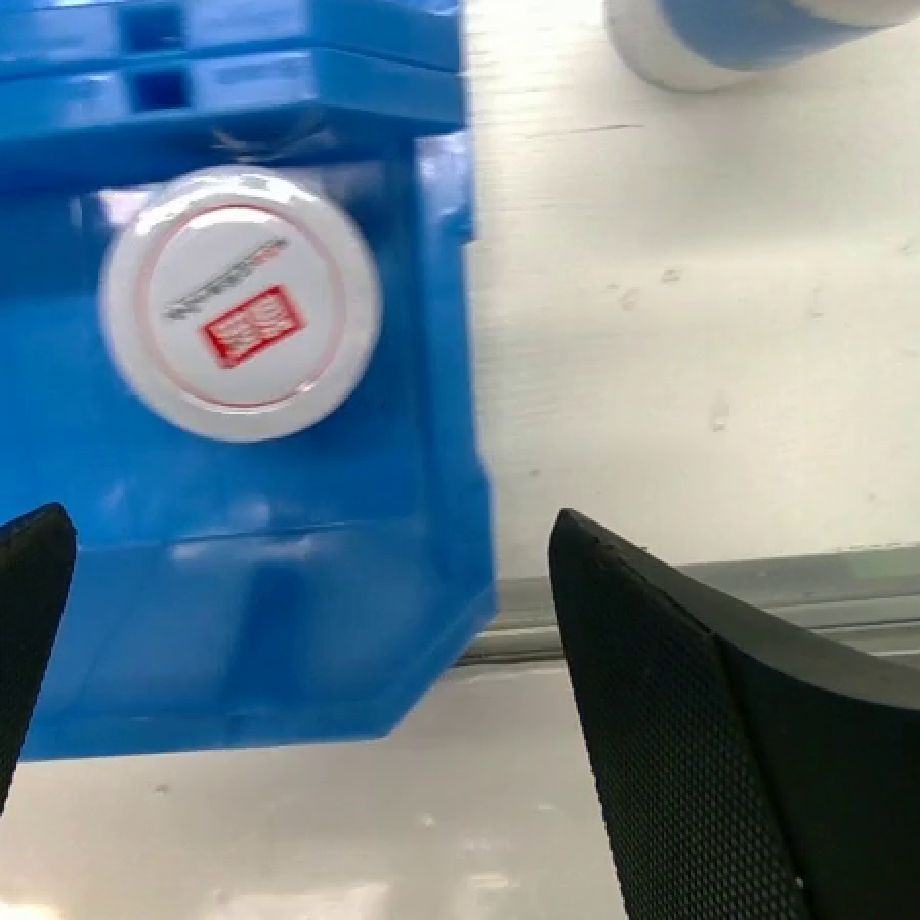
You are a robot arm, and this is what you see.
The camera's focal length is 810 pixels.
**Question:** How far does the hand have to reach forward to get level with the white-blue cylinder, in centimetres?
**Answer:** 11.7 centimeters

**Question:** State whether the white-blue cylinder appears left or right of the gripper.
**Answer:** Right

